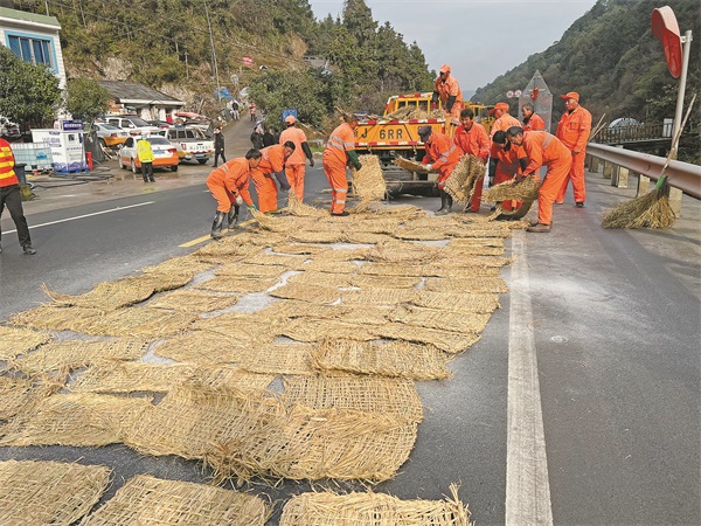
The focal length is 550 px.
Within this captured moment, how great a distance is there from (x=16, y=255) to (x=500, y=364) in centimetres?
641

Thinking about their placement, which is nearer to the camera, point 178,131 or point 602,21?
point 178,131

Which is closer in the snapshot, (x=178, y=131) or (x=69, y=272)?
(x=69, y=272)

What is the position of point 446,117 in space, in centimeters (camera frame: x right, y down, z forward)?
(185, -280, 1061)

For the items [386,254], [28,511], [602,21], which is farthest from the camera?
[602,21]

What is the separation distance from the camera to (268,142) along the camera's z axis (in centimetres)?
1487

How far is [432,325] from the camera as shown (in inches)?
155

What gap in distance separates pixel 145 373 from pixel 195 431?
797mm

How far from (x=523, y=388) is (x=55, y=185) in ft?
55.8

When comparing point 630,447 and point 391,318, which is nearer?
point 630,447

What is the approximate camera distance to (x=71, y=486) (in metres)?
2.31

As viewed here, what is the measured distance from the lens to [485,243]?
21.2ft

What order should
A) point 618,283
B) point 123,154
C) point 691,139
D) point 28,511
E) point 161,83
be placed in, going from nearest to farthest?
point 28,511 → point 618,283 → point 123,154 → point 691,139 → point 161,83

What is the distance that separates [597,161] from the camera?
1535cm

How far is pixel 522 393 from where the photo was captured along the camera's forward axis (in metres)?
3.03

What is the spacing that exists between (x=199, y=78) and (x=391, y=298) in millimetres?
58299

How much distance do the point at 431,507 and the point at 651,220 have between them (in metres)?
6.37

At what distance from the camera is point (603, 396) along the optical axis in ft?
9.78

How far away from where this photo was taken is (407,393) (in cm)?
302

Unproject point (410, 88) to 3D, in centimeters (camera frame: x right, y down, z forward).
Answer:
(716, -2080, 6569)

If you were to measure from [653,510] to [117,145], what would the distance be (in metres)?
30.6

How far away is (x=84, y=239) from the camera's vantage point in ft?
26.2

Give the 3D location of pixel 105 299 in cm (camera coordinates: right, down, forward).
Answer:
(-212, 32, 477)
